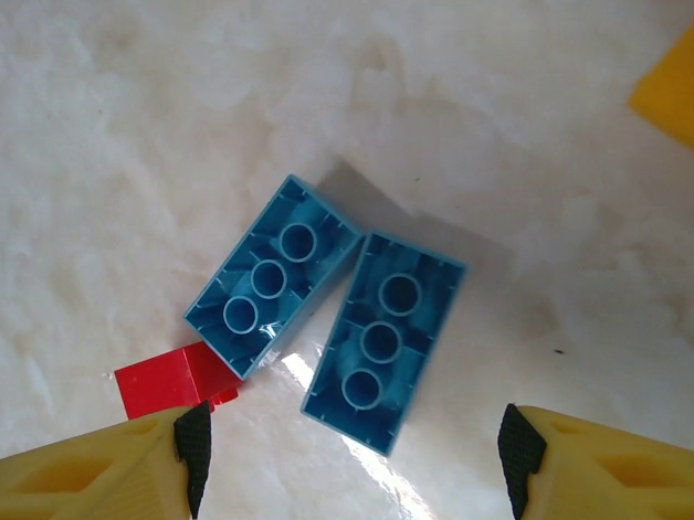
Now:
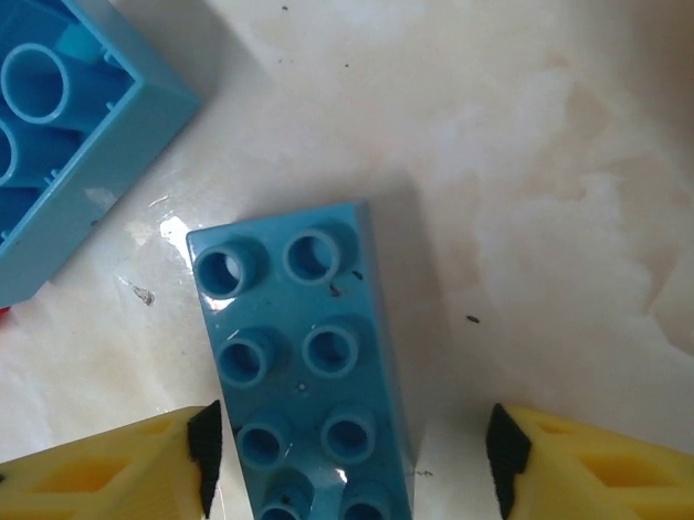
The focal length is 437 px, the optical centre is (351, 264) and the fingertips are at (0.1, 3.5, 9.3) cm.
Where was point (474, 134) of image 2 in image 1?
[541, 238]
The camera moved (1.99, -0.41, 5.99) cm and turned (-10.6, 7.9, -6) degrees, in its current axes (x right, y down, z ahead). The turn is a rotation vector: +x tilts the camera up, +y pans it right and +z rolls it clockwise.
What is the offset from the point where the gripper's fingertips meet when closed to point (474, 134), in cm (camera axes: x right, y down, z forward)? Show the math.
In image 1: (541, 238)
Lens distortion: small
With the camera's turn undone = (541, 238) rotated by (10.6, -7.9, 6) degrees = (482, 175)
Parallax in y = 175 - 134 = 41 px
Pixels from centre = 175 - 264 = -89 px
Depth = (focal length * move down - pixels from centre * move ahead) / parallax = (437 * (-0.41) - (-89) * 5.99) / 41 = (-179.17 - (-533.11)) / 41 = 353.94 / 41 = 8.6 cm
Right of the camera = (x - centre x) * depth / focal length = (474 - 351) * 8.6 / 437 = 2.4 cm
Down from the camera = (y - centre y) * depth / focal length = (134 - 264) * 8.6 / 437 = -2.6 cm
Offset = (right, down, depth) - fingertips = (2.4, -2.6, 8.6) - (0.1, 3.5, 9.3) = (2.3, -6.1, -0.7) cm
Is that point where the fingertips would close? no
